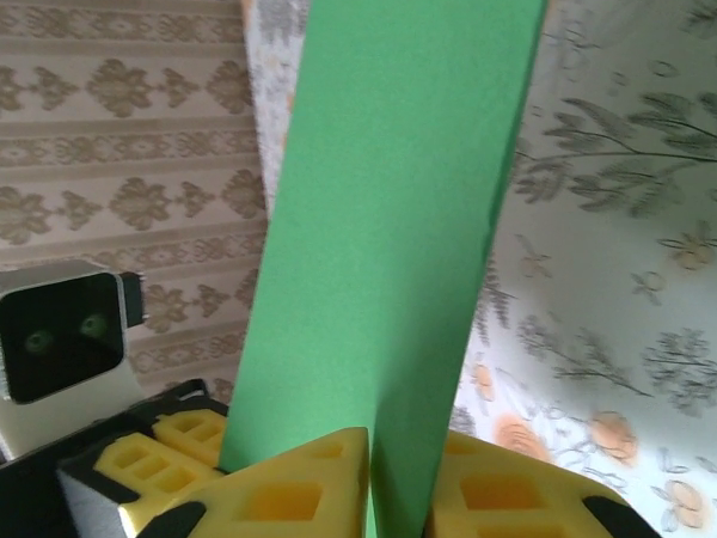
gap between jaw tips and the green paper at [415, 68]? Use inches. 2.9
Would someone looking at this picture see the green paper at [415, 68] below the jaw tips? no
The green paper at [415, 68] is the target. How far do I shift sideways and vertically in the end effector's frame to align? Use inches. right by 0.2 and up by 2.7
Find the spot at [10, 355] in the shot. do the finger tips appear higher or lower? lower
